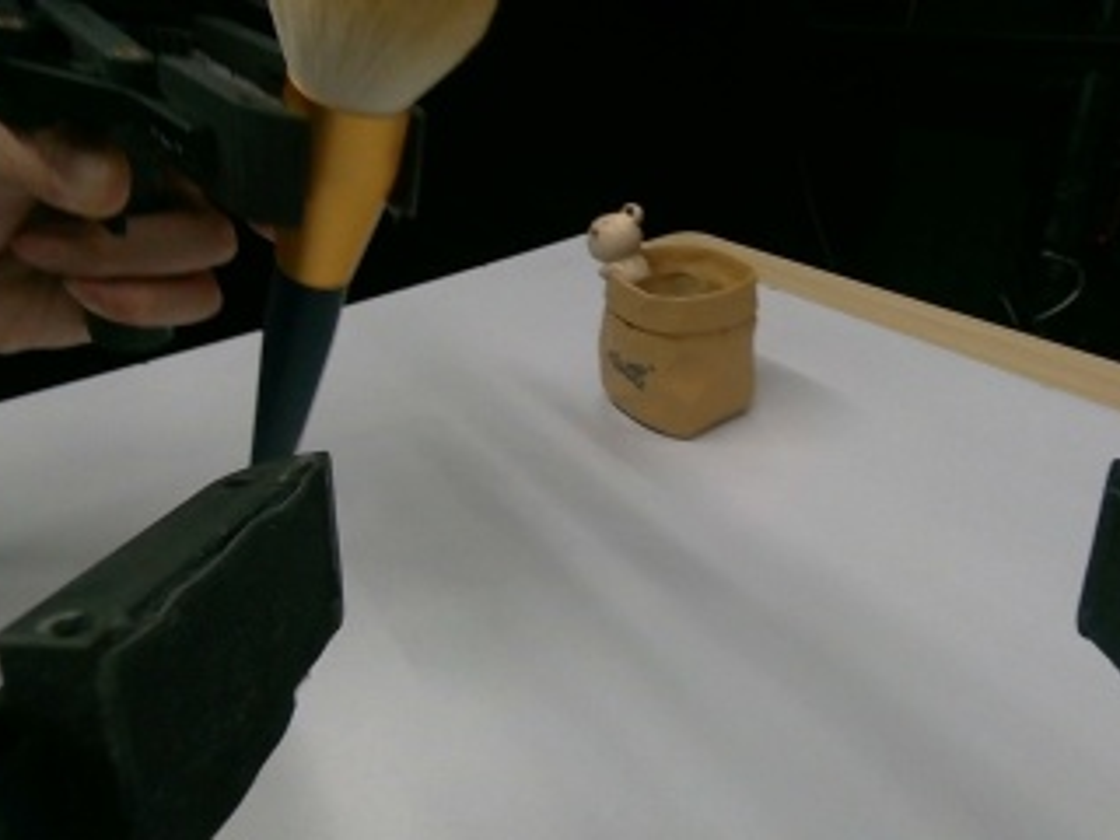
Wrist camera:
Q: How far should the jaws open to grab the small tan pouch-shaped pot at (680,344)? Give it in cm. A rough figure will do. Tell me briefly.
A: The breadth of the small tan pouch-shaped pot at (680,344) is about 8 centimeters.
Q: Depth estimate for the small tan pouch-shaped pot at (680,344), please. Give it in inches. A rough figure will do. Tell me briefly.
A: The small tan pouch-shaped pot at (680,344) has a depth from the camera of 14 inches.
